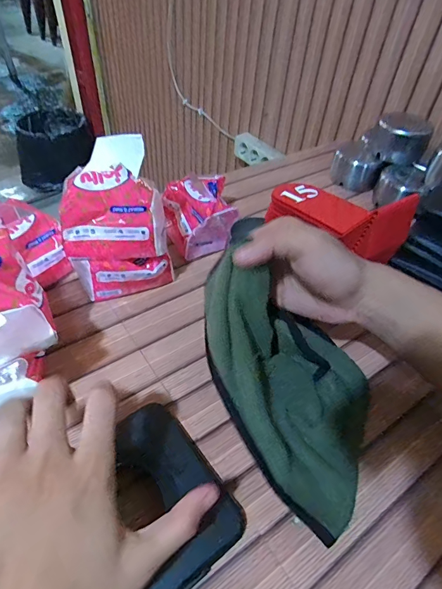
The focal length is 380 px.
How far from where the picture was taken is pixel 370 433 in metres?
0.327

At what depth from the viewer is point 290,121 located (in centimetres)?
87.5

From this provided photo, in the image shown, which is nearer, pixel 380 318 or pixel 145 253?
pixel 380 318

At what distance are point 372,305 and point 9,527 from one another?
0.279 metres

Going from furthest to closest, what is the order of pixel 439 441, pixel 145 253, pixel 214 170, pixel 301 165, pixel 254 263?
pixel 214 170 → pixel 301 165 → pixel 145 253 → pixel 439 441 → pixel 254 263

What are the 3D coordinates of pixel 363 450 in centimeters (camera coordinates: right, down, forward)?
(12.2, 13.4, 32.2)

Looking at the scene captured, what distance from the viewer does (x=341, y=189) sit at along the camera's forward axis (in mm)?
626

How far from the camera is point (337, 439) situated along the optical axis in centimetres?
31.7

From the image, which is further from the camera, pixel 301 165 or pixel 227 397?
pixel 301 165

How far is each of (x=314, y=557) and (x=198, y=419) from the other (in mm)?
133

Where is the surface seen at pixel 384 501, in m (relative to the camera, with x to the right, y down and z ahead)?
(0.130, 0.165, 0.299)

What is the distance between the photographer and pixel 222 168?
3.782ft

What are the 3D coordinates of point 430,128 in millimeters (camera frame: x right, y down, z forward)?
(339, -269, 608)

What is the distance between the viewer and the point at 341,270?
289 mm

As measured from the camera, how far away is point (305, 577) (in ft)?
0.858

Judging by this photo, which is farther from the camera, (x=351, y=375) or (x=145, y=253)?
(x=145, y=253)

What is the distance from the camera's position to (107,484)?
0.219m

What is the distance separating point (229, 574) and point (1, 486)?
0.164 metres

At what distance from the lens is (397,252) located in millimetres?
419

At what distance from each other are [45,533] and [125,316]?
9.46 inches

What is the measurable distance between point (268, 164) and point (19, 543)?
3.001 ft

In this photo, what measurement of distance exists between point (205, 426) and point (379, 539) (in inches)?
6.16

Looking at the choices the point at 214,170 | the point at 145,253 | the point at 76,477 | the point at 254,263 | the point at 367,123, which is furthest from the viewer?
the point at 214,170
